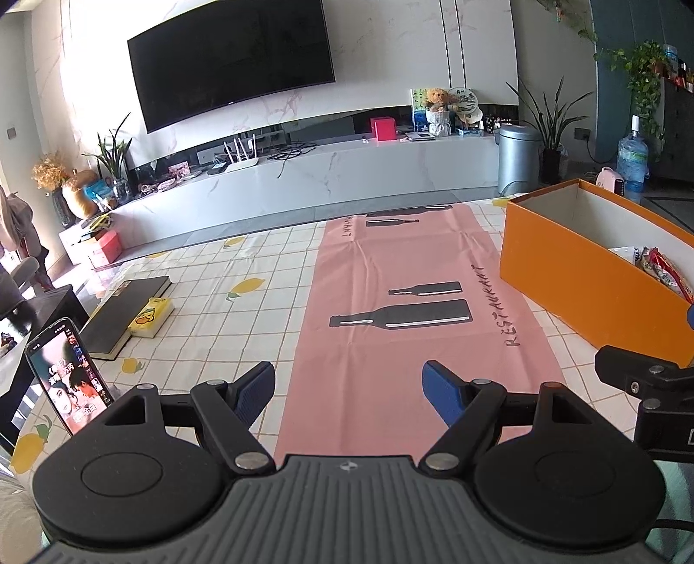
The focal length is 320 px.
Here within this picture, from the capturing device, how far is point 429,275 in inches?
17.47

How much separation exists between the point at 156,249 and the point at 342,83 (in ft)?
4.84

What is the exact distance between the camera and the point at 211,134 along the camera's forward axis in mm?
1701

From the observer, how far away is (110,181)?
1.70 metres

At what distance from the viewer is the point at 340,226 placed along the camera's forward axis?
604 mm

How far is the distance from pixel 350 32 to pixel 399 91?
0.47 meters

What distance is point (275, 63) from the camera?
55.85 inches

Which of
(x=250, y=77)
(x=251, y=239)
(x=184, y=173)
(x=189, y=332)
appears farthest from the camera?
(x=184, y=173)

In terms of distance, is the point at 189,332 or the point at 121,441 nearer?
the point at 121,441

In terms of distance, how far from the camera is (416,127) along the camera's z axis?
1.74 meters

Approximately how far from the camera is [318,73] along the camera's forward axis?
4.839 ft

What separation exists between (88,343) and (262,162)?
150.7cm

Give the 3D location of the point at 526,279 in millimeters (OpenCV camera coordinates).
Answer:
(227, -13, 370)

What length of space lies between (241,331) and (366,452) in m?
0.23

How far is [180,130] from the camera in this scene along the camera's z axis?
5.447 feet

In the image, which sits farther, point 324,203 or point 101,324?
point 324,203

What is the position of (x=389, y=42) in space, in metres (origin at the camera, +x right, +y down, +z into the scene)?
(0.235, -1.407, 1.440)

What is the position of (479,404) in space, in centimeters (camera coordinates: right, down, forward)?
(3.7, 3.3, 8.2)

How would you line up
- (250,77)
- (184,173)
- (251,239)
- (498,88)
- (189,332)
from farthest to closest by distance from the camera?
(184,173) → (498,88) → (250,77) → (251,239) → (189,332)

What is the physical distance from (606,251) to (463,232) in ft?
0.95

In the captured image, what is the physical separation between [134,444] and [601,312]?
38.6 cm

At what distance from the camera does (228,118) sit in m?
1.65

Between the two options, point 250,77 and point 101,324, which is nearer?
point 101,324
